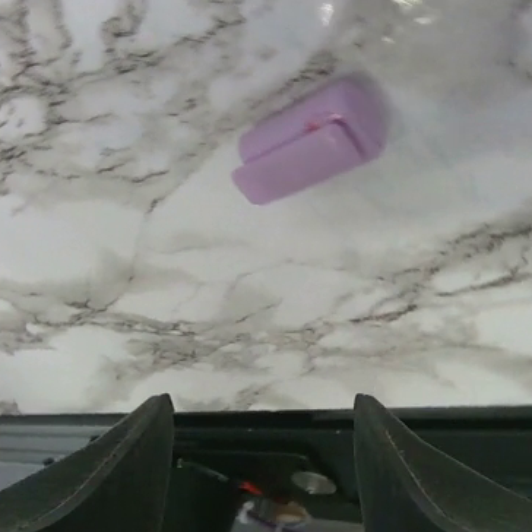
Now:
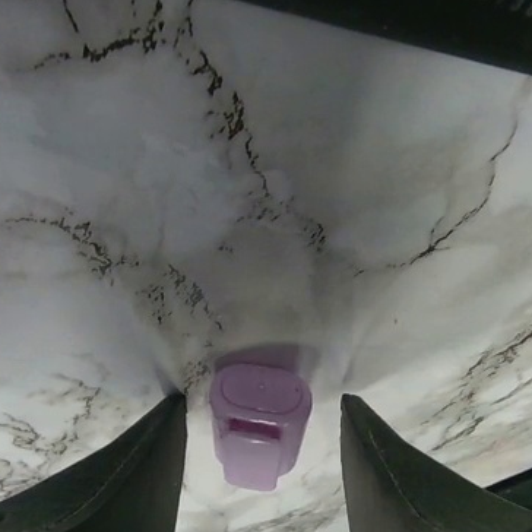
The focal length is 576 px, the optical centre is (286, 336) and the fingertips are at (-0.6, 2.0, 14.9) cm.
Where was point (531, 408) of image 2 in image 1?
[449, 323]
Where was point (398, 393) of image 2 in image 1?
[399, 223]
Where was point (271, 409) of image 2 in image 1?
[357, 126]
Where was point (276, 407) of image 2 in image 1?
[360, 130]
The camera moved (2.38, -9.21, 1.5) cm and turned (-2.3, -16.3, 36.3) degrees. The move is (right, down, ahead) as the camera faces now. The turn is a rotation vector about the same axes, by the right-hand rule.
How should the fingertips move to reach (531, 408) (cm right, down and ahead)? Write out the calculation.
In image 1: (449, 323)
Lens distortion: small
With the camera's turn undone = (449, 323) rotated by (2.3, 16.3, -36.3) degrees = (582, 137)
Shift in y = 137 - 408 = -271 px
Pixels from centre = 137 - 336 = -199 px
Depth = (focal length · move down - pixels from centre · move ahead) / shift = (576 · (-9.21) - (-199) · 1.5) / (-271) = (-5304.96 - (-298.5)) / (-271) = -5006.46 / (-271) = 18.5 cm
Right of the camera = (x - centre x) · depth / focal length = (531 - 286) · 18.5 / 576 = 7.9 cm
Down from the camera = (y - centre y) · depth / focal length = (408 - 336) · 18.5 / 576 = 2.3 cm
From the fingertips = (right, down, depth) - fingertips = (7.9, 2.3, 18.5) - (-0.6, 2.0, 14.9) = (8.5, 0.3, 3.6) cm
Between the fingers? no
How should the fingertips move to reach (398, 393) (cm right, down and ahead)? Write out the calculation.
In image 1: (399, 223)
Lens distortion: small
With the camera's turn undone = (399, 223) rotated by (2.3, 16.3, -36.3) degrees = (465, 88)
Shift in y = 88 - 393 = -305 px
Pixels from centre = 88 - 336 = -248 px
Depth = (focal length · move down - pixels from centre · move ahead) / shift = (576 · (-9.21) - (-248) · 1.5) / (-305) = (-5304.96 - (-372)) / (-305) = -4932.96 / (-305) = 16.2 cm
Right of the camera = (x - centre x) · depth / focal length = (398 - 286) · 16.2 / 576 = 3.1 cm
Down from the camera = (y - centre y) · depth / focal length = (393 - 336) · 16.2 / 576 = 1.6 cm
From the fingertips = (right, down, depth) - fingertips = (3.1, 1.6, 16.2) - (-0.6, 2.0, 14.9) = (3.7, -0.4, 1.3) cm
Between the fingers? maybe
